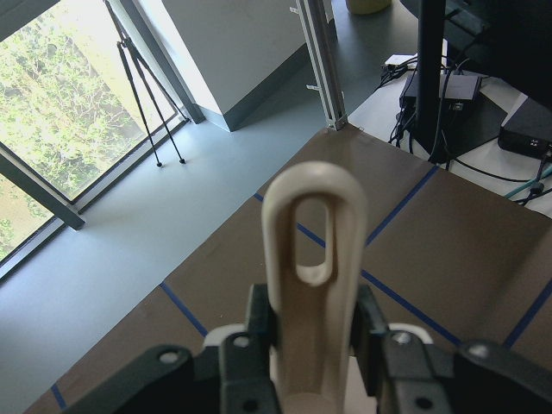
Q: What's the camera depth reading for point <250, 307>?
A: Approx. 0.14 meters.
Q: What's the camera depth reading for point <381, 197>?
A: Approx. 0.70 meters.
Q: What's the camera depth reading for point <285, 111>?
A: Approx. 2.28 meters.
